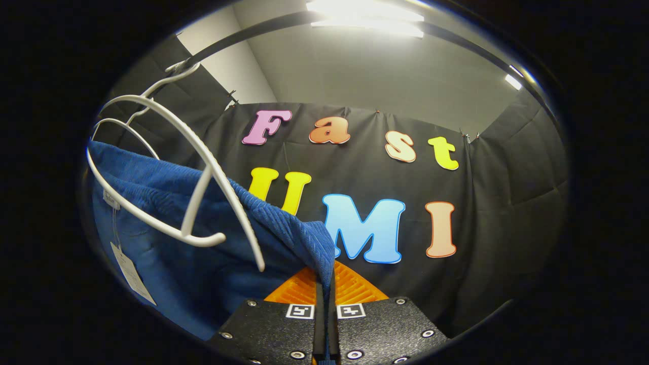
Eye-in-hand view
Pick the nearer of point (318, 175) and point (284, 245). point (284, 245)
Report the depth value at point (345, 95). approx. 201.6 cm
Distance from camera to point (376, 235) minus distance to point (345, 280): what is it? approx. 47.4 cm
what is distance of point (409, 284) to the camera approx. 46.5 cm
